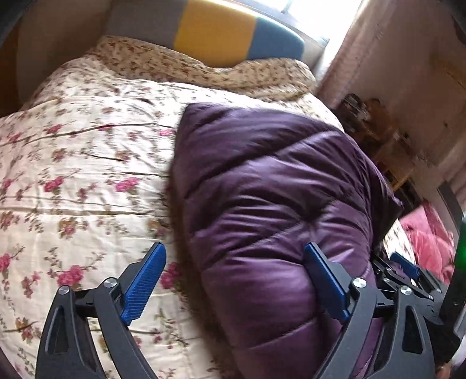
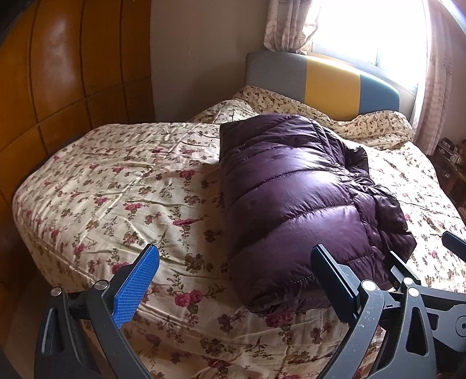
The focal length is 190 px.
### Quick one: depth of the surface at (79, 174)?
approx. 37.2 cm

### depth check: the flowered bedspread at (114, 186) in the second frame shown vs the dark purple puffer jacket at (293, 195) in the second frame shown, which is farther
the flowered bedspread

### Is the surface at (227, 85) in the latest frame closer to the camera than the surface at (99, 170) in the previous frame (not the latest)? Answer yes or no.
no

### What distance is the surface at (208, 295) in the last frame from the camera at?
approx. 18.1 cm

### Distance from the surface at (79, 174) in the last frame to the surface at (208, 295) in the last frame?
approx. 45.6 cm

